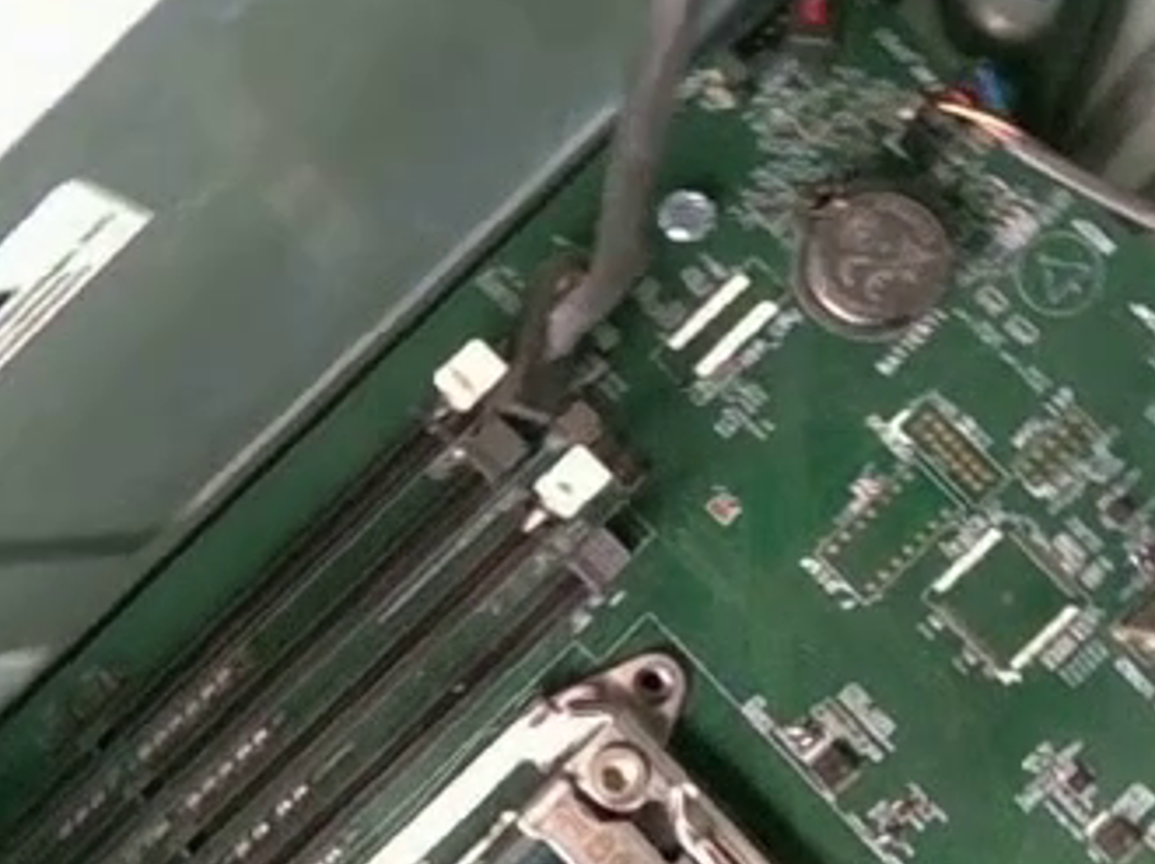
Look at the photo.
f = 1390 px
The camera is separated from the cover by 19.6 cm.
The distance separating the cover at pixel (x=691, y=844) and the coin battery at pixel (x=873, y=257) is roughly 8.8 cm.
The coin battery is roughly 2.2 cm across.
